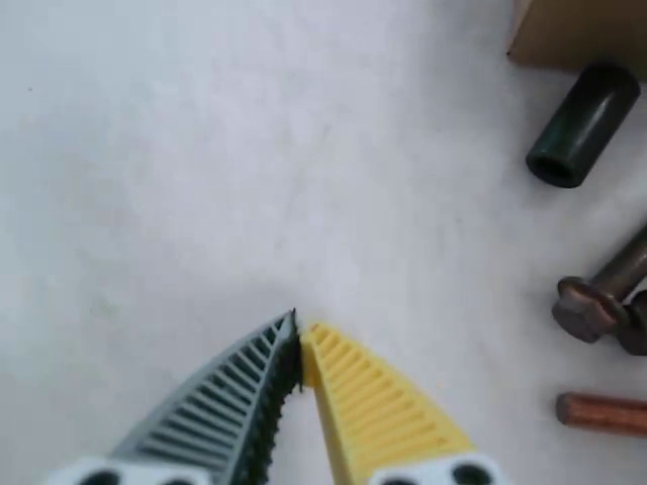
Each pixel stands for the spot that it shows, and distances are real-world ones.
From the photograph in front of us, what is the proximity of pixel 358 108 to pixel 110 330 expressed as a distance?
0.385 ft

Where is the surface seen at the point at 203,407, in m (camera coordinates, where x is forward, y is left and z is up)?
(0.093, 0.024, -0.033)

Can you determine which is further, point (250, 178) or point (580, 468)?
point (250, 178)

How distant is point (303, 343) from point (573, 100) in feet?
0.375

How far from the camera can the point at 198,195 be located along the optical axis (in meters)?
0.166

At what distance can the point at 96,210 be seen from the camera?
0.168m

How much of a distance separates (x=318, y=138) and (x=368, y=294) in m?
0.060

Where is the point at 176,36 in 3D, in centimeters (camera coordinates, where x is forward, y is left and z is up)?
(18.3, 5.9, 8.3)

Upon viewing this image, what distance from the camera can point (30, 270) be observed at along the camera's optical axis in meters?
0.165

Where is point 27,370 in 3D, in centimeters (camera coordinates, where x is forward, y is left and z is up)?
(15.6, 10.1, -4.3)

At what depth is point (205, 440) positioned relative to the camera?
84 millimetres

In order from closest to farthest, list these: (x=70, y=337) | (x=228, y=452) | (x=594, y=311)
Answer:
1. (x=228, y=452)
2. (x=594, y=311)
3. (x=70, y=337)

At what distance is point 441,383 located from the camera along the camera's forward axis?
14.3cm

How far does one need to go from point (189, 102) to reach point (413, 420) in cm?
14.1

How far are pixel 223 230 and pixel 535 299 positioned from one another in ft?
0.350

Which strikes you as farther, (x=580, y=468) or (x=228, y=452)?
(x=580, y=468)

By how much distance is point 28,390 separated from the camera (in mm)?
154

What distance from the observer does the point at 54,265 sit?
0.164m

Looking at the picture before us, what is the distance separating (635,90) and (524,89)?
0.034 m

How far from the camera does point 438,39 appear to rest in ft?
0.564

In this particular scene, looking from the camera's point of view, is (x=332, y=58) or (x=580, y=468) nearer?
(x=580, y=468)

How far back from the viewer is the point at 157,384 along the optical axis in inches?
5.95

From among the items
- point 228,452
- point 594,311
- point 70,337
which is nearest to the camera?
point 228,452
